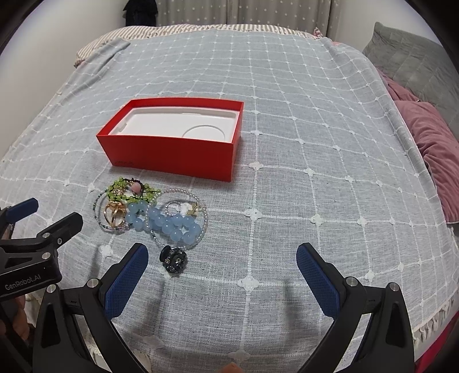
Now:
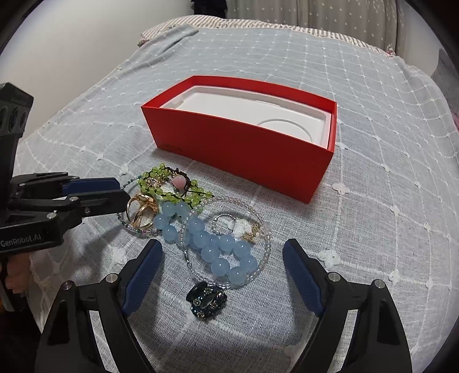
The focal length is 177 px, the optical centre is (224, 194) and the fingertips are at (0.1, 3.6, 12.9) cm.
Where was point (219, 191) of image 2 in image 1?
[165, 187]
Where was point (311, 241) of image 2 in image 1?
[236, 204]
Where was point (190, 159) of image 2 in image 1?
[140, 169]
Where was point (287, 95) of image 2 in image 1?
[205, 105]
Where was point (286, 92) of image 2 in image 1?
[204, 102]
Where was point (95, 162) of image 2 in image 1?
[64, 188]
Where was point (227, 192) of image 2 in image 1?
[170, 187]
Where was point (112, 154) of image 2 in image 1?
[77, 178]
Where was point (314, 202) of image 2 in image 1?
[235, 180]
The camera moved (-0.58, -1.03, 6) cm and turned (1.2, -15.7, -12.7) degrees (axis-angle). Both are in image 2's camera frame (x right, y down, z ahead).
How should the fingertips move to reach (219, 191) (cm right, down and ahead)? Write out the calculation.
Match in image 1: (165, 187)
Lens distortion: small
Without the rotation = (165, 187) rotated by (-1.2, 15.7, 12.7) degrees = (218, 184)
Shift in y = 184 - 191 = -7 px, too small to triangulate
Estimated depth ≈ 14.9 cm
Right of the camera = (x - centre x) × depth / focal length = (219 - 224) × 14.9 / 177 = -0.4 cm
Down from the camera = (y - centre y) × depth / focal length = (191 - 194) × 14.9 / 177 = -0.3 cm
Offset = (right, down, depth) - fingertips = (-0.4, -0.3, 14.9) - (0.1, 3.6, 12.9) = (-0.5, -3.9, 2.0) cm
Between the fingers? no
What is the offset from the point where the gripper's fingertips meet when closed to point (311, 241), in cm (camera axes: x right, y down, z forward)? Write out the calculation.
Match in image 1: (236, 204)
Lens distortion: too large to triangulate
Estimated depth ≈ 11.6 cm
Right of the camera ≈ 6.4 cm
Down from the camera ≈ 3.4 cm
Offset = (right, down, depth) - fingertips = (6.4, 3.4, 11.6) - (0.1, 3.6, 12.9) = (6.3, -0.2, -1.3) cm
Between the fingers? no
